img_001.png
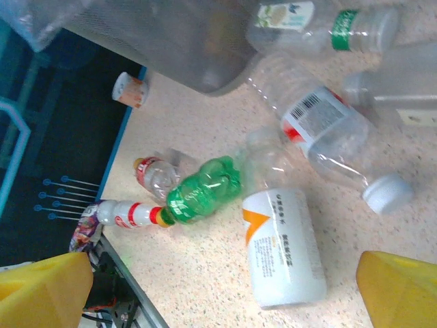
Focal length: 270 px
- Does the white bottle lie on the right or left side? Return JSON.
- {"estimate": "right"}
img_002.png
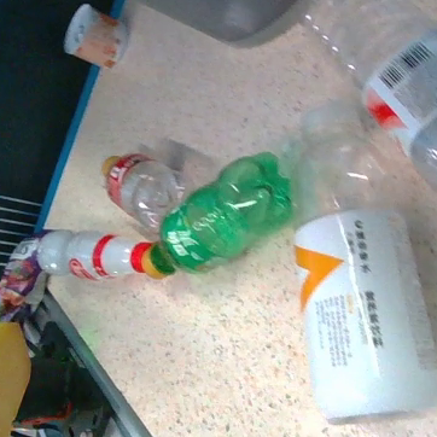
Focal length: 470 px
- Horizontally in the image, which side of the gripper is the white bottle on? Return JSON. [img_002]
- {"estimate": "right"}
